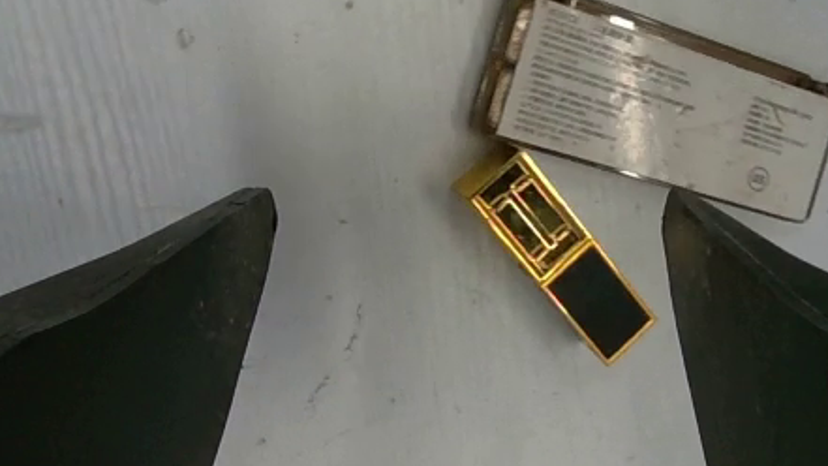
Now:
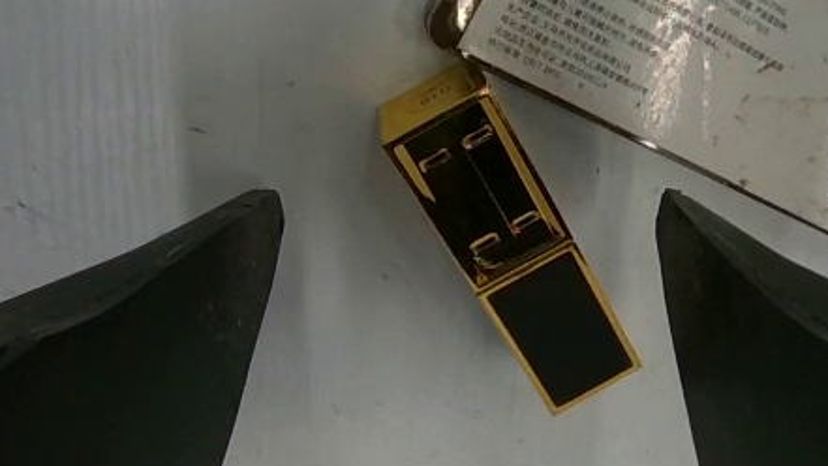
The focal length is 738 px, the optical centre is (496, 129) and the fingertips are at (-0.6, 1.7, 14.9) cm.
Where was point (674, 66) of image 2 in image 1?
[629, 120]
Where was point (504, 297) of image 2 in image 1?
[557, 283]
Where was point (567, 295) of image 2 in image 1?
[597, 275]
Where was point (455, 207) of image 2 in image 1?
[516, 231]
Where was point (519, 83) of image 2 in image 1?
[537, 149]
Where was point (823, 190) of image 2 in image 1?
[743, 182]
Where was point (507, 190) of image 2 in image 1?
[546, 214]
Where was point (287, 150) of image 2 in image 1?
[400, 224]
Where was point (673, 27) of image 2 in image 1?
[621, 96]
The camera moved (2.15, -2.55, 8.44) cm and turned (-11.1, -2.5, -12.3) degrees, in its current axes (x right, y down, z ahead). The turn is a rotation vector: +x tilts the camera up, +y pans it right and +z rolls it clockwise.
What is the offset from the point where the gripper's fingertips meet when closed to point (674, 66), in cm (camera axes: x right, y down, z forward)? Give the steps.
In image 1: (629, 120)
Lens distortion: small
With the camera's turn undone = (629, 120) rotated by (11.1, 2.5, 12.3) degrees = (679, 8)
Parallax in y = 8 - 66 = -58 px
Pixels from centre = 8 - 129 = -121 px
Depth = (focal length * move down - pixels from centre * move ahead) / parallax = (738 * (-2.55) - (-121) * 8.44) / (-58) = (-1881.9 - (-1021.24)) / (-58) = -860.66 / (-58) = 14.8 cm
Right of the camera = (x - centre x) * depth / focal length = (674 - 496) * 14.8 / 738 = 3.6 cm
Down from the camera = (y - centre y) * depth / focal length = (66 - 129) * 14.8 / 738 = -1.3 cm
Offset = (right, down, depth) - fingertips = (3.6, -1.3, 14.8) - (-0.6, 1.7, 14.9) = (4.2, -3.0, -0.1) cm
Between the fingers? no
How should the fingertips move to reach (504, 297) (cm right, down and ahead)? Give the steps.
In image 1: (557, 283)
Lens distortion: small
With the camera's turn undone = (557, 283) rotated by (11.1, 2.5, 12.3) degrees = (569, 152)
Parallax in y = 152 - 297 = -145 px
Pixels from centre = 152 - 129 = 23 px
Depth = (focal length * move down - pixels from centre * move ahead) / parallax = (738 * (-2.55) - 23 * 8.44) / (-145) = (-1881.9 - 194.12) / (-145) = -2076.02 / (-145) = 14.3 cm
Right of the camera = (x - centre x) * depth / focal length = (504 - 496) * 14.3 / 738 = 0.2 cm
Down from the camera = (y - centre y) * depth / focal length = (297 - 129) * 14.3 / 738 = 3.3 cm
Offset = (right, down, depth) - fingertips = (0.2, 3.3, 14.3) - (-0.6, 1.7, 14.9) = (0.8, 1.6, -0.6) cm
Between the fingers? yes
